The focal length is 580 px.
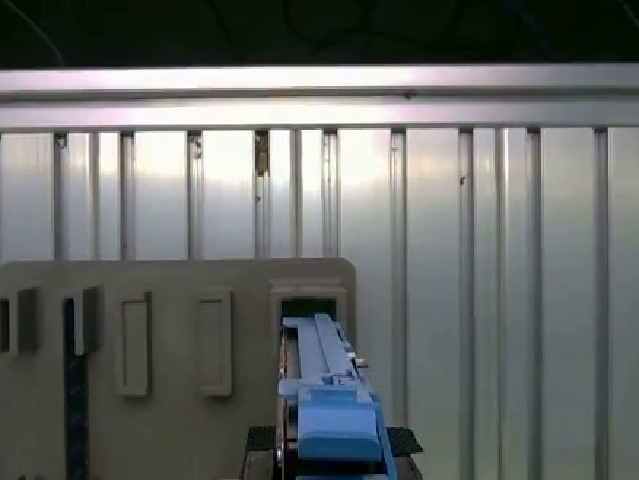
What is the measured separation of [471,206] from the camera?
34.8cm

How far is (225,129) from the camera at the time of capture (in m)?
0.339

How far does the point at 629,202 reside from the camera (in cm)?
35.1

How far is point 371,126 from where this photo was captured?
0.342 m

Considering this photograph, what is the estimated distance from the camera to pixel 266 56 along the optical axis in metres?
1.171

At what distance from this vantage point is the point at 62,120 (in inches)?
13.12

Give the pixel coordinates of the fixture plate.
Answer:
(175, 355)

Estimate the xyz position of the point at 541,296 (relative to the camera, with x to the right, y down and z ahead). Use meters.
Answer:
(0.131, 0.034, 0.350)

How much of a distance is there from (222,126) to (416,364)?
18.1cm

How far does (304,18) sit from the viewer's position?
3.837 feet

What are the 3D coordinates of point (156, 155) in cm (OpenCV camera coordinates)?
(-9.6, -5.0, 33.7)

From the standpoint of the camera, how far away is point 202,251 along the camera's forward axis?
339mm

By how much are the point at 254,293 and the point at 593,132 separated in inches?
8.70

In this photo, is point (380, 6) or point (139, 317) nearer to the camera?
point (139, 317)

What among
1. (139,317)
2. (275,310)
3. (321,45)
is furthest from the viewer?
(321,45)

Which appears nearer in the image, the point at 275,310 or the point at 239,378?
the point at 275,310

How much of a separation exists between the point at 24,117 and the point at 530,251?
31.0cm

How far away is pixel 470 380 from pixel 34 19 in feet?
3.874
